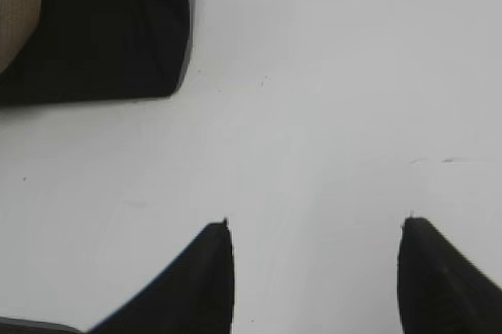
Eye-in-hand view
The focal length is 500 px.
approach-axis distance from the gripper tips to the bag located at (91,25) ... 277 mm
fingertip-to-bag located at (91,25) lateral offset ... Left by 158 mm
